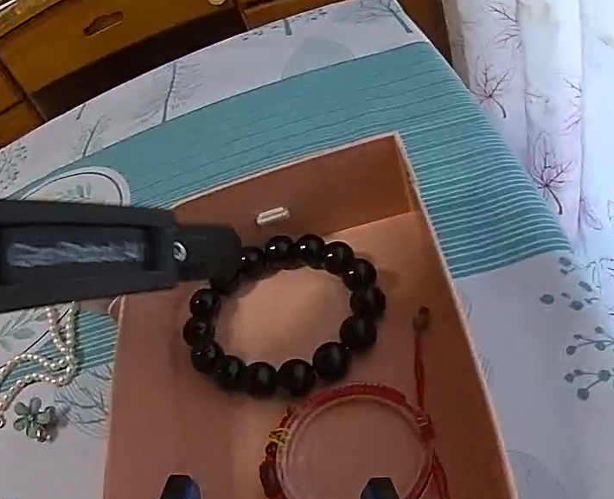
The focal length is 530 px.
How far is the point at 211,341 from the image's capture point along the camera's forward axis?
23.5cm

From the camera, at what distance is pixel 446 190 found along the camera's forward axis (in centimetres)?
27.1

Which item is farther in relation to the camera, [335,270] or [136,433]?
[335,270]

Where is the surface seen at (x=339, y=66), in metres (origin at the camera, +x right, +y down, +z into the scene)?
(0.026, -0.145, 0.398)

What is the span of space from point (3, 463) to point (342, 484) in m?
0.192

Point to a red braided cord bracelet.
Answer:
[355, 463]

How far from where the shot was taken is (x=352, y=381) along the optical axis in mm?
208

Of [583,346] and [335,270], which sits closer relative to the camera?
[583,346]

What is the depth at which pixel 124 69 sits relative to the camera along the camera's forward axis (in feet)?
3.325

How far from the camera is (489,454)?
143 mm

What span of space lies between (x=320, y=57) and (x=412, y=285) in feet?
0.845

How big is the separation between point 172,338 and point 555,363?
0.167 m

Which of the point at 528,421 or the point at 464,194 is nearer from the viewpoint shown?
the point at 528,421

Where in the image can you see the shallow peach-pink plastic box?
(481, 429)

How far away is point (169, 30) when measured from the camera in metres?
0.956

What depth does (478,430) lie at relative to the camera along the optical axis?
156 millimetres

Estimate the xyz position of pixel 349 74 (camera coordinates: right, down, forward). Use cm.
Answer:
(3.3, -13.2, 38.4)

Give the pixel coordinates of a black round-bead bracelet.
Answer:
(286, 316)

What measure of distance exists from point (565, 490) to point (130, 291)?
156mm

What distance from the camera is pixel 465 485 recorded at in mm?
160
